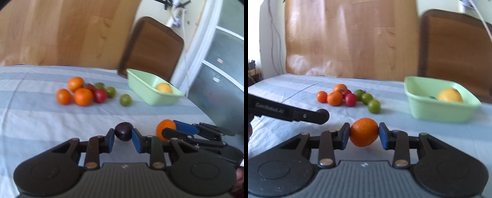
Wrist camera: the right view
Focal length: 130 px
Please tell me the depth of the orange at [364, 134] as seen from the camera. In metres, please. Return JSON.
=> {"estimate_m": 0.125}
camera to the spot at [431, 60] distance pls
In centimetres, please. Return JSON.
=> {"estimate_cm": 42.1}
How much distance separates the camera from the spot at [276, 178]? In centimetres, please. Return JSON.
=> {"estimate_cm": 3.6}
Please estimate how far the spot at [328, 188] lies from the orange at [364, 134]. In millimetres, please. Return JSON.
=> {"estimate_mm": 87}
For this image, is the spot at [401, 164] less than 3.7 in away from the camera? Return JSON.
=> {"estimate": true}
